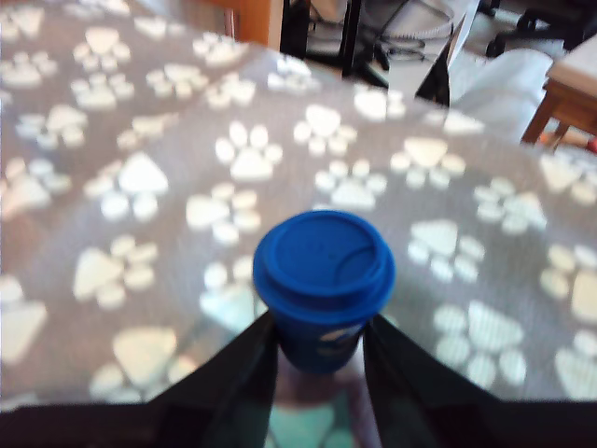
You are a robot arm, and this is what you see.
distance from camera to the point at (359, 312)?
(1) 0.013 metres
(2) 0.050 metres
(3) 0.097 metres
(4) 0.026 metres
3

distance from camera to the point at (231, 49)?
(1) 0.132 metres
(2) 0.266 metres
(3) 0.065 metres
2

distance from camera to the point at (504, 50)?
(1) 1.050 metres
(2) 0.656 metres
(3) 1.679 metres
3

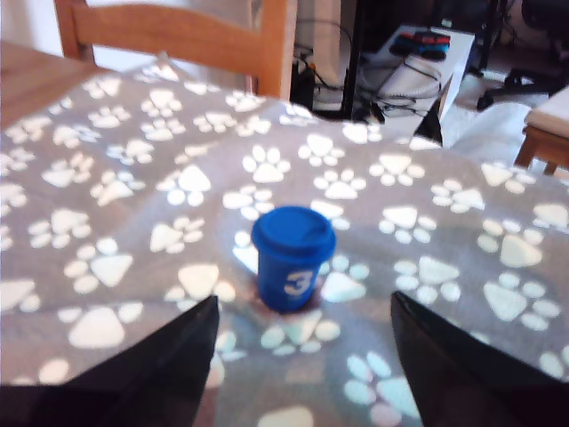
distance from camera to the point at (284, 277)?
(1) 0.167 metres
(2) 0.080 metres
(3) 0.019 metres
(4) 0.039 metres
1

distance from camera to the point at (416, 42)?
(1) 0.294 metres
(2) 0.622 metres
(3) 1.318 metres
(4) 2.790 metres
3

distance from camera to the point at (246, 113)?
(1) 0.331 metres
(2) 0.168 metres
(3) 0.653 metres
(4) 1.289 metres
1

